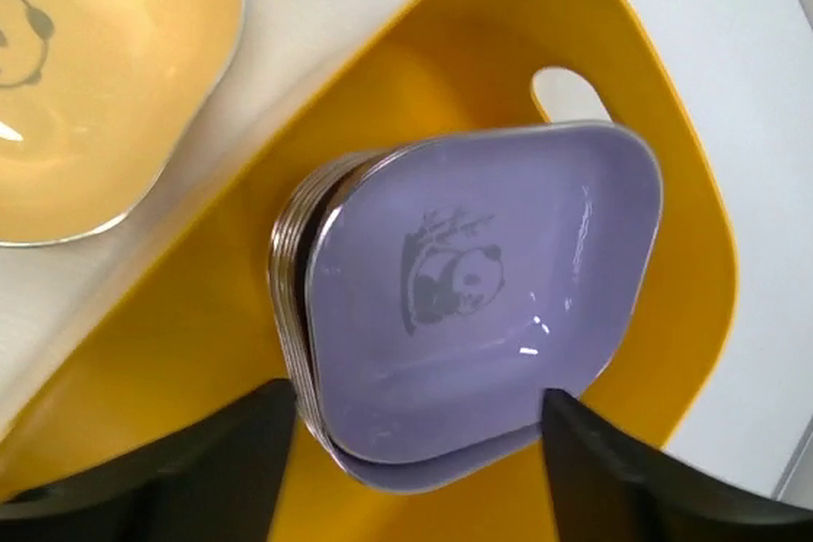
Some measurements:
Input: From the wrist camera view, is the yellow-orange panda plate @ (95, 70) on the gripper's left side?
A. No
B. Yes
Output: B.
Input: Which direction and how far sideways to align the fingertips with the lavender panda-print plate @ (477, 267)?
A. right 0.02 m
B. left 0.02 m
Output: A.
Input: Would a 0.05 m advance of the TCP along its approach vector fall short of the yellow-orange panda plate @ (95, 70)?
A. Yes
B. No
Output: A.
